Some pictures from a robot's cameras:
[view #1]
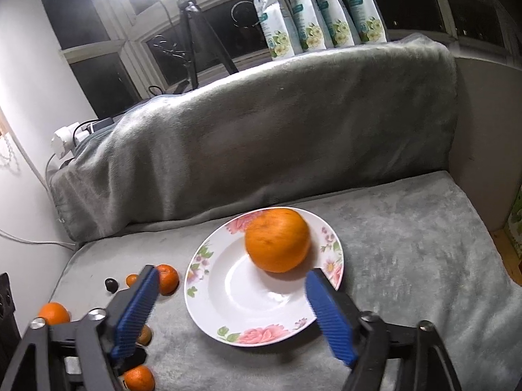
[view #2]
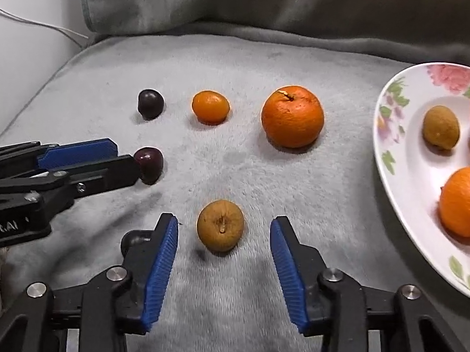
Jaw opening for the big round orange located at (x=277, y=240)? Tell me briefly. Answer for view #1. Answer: I'd put it at 7.2 centimeters.
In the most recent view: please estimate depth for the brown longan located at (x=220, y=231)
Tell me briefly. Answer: Close to 13.4 centimeters.
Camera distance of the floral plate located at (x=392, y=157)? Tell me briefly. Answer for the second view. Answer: The depth is 12.6 centimeters.
